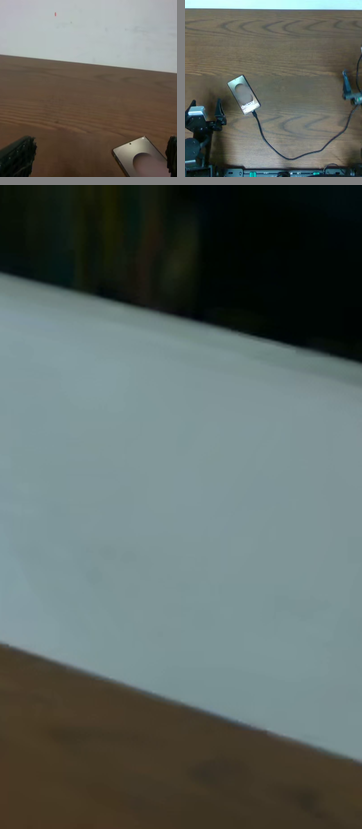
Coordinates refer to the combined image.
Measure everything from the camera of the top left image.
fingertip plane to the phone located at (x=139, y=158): 123mm
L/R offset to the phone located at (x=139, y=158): 64mm right
